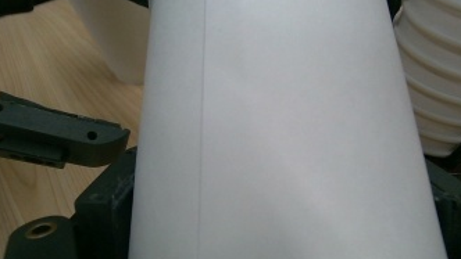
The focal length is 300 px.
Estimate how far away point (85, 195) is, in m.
0.065
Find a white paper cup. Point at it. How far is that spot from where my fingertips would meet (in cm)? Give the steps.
Where the fingertips would meet: pixel (263, 161), depth ≈ 11.2 cm
White paper cup: pixel (286, 117), depth ≈ 5.5 cm
Forward = object depth − fingertip depth = 5.5 − 11.2 = -5.7 cm
Right of the fingertips ≈ 0.0 cm
Down from the fingertips ≈ -1.1 cm
Total distance = √(forward² + right² + down²) = √((-5.7)² + 0.0² + (-1.1)²) = 5.8 cm
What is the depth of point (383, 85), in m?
0.063
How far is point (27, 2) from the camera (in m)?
0.150
